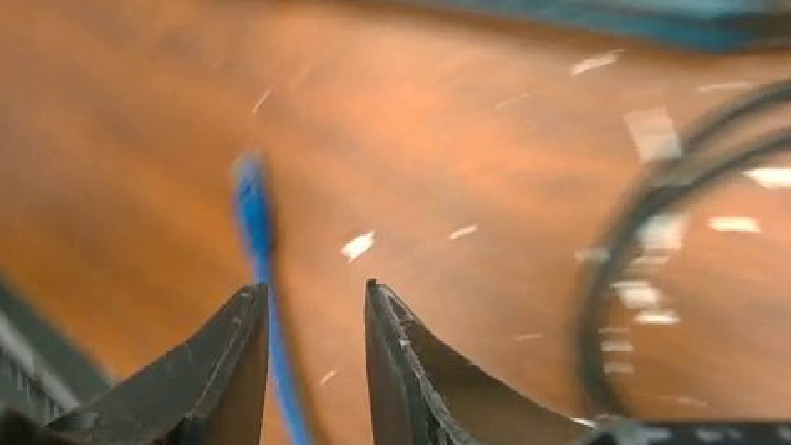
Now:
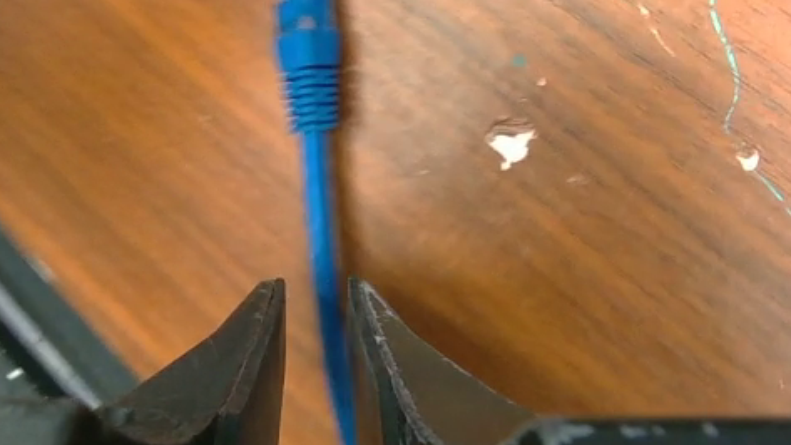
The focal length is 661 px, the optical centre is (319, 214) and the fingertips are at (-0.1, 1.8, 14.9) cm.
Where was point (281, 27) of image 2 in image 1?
[238, 201]
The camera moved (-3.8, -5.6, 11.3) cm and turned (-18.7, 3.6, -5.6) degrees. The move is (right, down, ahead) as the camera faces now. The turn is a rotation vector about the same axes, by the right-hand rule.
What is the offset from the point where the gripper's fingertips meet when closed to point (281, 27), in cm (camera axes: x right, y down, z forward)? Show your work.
In image 1: (238, 201)
Lens distortion: small
Corrected for the turn = (238, 201) rotated by (18.7, -3.6, 5.6) degrees = (201, -36)
Parallax in x = 201 − 281 = -80 px
Pixels from centre = 201 − 319 = -118 px
Depth = (focal length × move right − pixels from centre × move ahead) ÷ parallax = (661 × (-3.8) − (-118) × 11.3) ÷ (-80) = (-2511.8 − (-1333.4)) ÷ (-80) = -1178.4 ÷ (-80) = 14.7 cm
Right of the camera = (x − centre x) × depth ÷ focal length = (281 − 319) × 14.7 ÷ 661 = -0.8 cm
Down from the camera = (y − centre y) × depth ÷ focal length = (27 − 214) × 14.7 ÷ 661 = -4.2 cm
Offset = (right, down, depth) − fingertips = (-0.8, -4.2, 14.7) − (-0.1, 1.8, 14.9) = (-0.7, -6.0, -0.2) cm
Between the fingers? no
